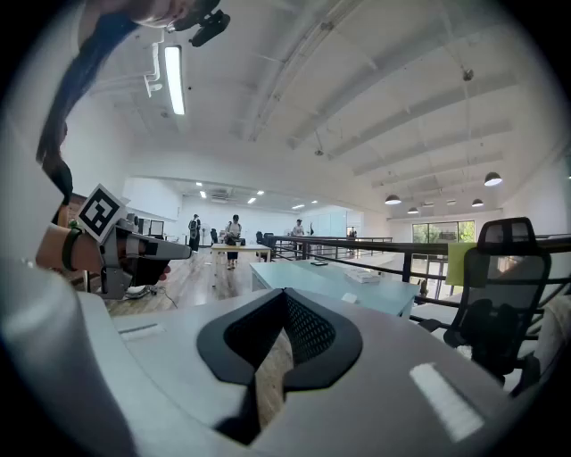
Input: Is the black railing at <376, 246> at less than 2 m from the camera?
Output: Yep
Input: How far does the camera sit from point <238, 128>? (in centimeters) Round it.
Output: 269 cm
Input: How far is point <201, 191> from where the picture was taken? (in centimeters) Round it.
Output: 529 cm
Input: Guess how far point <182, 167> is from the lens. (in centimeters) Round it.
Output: 241 cm
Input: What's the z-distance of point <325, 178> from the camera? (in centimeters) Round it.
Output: 412 cm
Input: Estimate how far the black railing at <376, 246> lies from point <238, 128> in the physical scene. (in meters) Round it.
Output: 3.51 m
